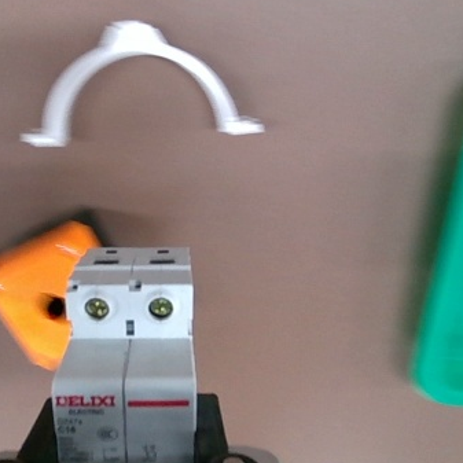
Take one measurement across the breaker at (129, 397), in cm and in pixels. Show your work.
Real size ~ 3.6 cm
Endpoints: (54, 397), (195, 397)
Size in pixels = 195 - 54 = 141 px
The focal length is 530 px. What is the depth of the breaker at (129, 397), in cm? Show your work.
Depth = focal length * real size / size in pixels = 530 * 3.6 / 141 = 13.5 cm
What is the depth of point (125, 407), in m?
0.133
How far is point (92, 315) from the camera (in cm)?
15.0
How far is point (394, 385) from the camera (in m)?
0.447
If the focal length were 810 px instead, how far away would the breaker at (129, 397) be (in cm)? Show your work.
Depth = focal length * real size / size in pixels = 810 * 3.6 / 141 = 20.7 cm
